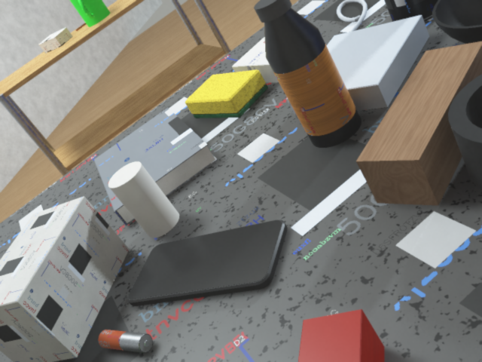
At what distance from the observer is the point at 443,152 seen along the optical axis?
396 mm

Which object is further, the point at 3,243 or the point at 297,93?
the point at 3,243

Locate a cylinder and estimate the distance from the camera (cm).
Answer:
[144, 199], 53.0 cm

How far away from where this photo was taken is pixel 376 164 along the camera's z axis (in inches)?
15.61

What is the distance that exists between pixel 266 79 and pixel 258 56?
36 millimetres

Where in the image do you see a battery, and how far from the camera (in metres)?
(126, 341), 0.428 metres

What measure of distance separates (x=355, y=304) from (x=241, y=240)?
130mm

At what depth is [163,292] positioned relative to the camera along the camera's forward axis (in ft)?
1.52

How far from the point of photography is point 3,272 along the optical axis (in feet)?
1.59

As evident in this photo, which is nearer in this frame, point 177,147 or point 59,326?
point 59,326

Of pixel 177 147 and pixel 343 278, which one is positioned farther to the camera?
pixel 177 147

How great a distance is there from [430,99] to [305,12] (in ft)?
1.58

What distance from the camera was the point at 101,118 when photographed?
1.65 m

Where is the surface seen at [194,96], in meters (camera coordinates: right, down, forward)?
(-0.061, -0.111, 0.728)

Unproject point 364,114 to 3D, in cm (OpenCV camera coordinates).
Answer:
(12.0, -6.5, 53.7)

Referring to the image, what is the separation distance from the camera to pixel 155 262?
0.51 m

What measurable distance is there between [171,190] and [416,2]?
13.42 inches

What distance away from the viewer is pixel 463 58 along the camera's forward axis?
440mm

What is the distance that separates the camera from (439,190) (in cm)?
39.2
